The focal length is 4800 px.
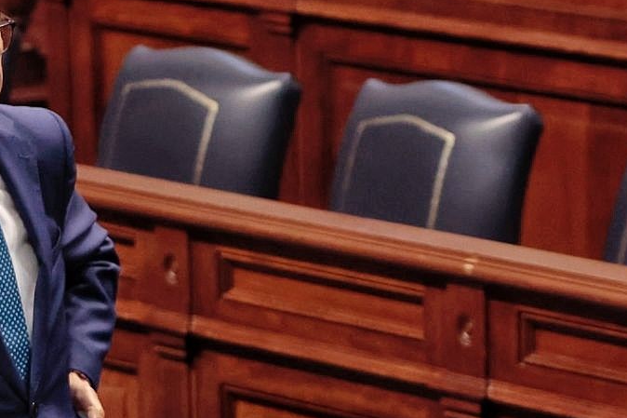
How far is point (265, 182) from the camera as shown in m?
8.15

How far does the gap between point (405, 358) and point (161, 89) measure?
185 cm

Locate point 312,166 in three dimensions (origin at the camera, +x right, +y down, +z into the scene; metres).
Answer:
(0.00, -0.09, 9.87)

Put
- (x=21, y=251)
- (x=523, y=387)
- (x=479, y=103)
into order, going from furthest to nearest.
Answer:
(x=479, y=103)
(x=523, y=387)
(x=21, y=251)

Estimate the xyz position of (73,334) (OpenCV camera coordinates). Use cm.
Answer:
(-27, 14, 529)

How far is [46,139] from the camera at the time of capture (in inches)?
210

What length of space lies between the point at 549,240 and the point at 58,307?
13.7ft

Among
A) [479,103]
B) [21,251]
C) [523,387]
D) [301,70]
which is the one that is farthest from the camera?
[301,70]

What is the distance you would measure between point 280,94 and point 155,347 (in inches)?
42.4

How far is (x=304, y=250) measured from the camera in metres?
6.96

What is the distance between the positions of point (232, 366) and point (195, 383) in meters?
0.10

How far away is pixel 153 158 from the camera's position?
333 inches

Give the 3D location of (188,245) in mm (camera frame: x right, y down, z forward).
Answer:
(-188, 55, 7220)

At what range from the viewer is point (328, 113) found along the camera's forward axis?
32.6 ft

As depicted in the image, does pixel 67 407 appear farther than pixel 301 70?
No

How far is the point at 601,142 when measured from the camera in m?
9.08

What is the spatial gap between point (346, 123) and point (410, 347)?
221 centimetres

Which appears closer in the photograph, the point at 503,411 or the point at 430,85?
the point at 503,411

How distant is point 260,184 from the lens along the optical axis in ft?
26.8

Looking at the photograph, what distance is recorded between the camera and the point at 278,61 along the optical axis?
10.0 meters

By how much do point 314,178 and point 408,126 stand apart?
198 cm

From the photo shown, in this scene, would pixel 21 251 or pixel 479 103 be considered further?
pixel 479 103

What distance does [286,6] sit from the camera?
32.6ft
